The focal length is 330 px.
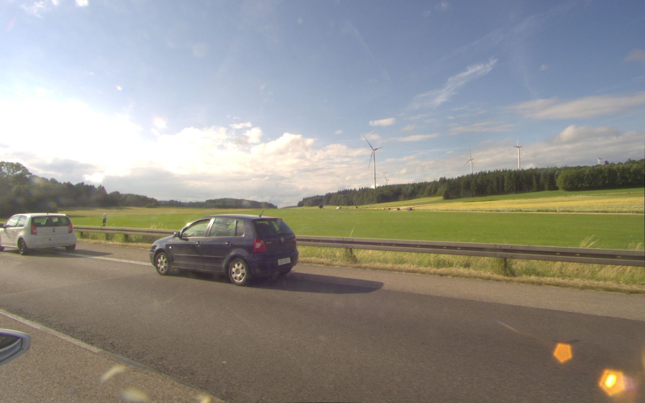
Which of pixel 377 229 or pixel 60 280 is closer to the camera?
pixel 60 280

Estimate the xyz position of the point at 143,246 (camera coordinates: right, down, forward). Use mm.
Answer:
(-7658, 1599, 14096)

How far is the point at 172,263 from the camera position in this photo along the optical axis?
7806 mm

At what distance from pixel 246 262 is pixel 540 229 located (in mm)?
46322

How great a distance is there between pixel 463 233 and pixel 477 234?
254 cm

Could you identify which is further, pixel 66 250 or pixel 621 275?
pixel 66 250

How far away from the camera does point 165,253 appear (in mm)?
7906

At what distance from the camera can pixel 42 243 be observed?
39.3ft

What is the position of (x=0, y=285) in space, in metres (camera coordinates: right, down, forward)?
(-6.64, 1.54, 6.79)

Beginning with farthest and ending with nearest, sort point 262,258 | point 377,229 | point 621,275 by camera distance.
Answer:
point 377,229 → point 621,275 → point 262,258

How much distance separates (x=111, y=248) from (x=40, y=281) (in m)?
6.98

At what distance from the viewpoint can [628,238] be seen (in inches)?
1216

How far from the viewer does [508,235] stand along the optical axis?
36.3 meters

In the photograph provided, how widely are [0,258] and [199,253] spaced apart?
843 cm

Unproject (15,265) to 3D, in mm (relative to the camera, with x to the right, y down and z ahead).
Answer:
(-8767, 1574, 9408)

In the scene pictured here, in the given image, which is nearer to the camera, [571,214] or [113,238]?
[113,238]

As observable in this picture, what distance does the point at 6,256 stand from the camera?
1126 cm

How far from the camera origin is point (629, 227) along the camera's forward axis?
42.1 meters

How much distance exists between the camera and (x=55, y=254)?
1196 cm

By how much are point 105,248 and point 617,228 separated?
53806mm

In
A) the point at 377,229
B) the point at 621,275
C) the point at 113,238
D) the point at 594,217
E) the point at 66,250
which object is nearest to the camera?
the point at 621,275

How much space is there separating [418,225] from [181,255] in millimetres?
52784

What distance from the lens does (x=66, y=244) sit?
12622 millimetres
